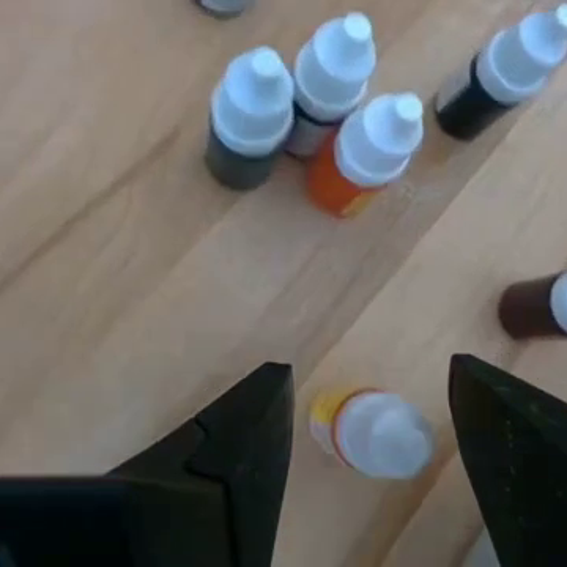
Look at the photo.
If a laser pointer held at the small white-capped bottle at pixel (252, 95) put its dot on the small orange bottle at pixel (361, 159), in which direction across the image was it shining, left or right? -> Right.
With x counting up from the image's left edge, would assigning the small orange bottle at pixel (361, 159)'s x to the small white-capped bottle at pixel (252, 95) by mistake give an x that is too large or too small? -> Too large.
